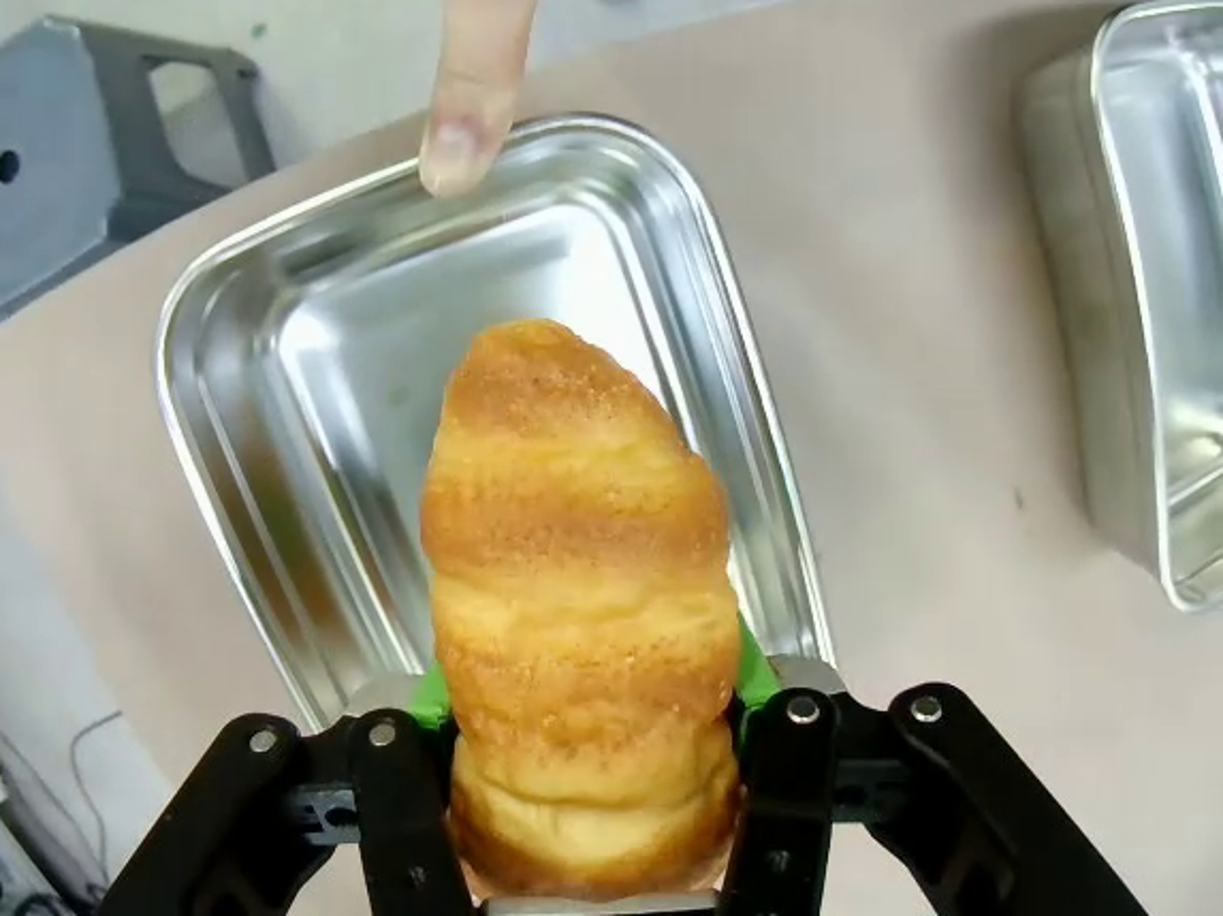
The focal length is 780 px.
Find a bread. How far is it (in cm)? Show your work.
Position in the image: (575, 530)
Edge pixels: (433, 622), (732, 592)
Span in the image = √((732 - 433)² + (622 - 592)²) = 301 px
Physical span ≈ 4.3 cm
Distance from the camera = focal length × physical span / span in the image = 780 × 4.3 / 301 = 11.1 cm
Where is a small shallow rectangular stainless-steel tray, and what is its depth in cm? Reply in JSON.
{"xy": [314, 338], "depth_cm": 20.9}
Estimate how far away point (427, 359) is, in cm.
21.2
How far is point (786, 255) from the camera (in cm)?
20.8
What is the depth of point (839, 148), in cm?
20.2
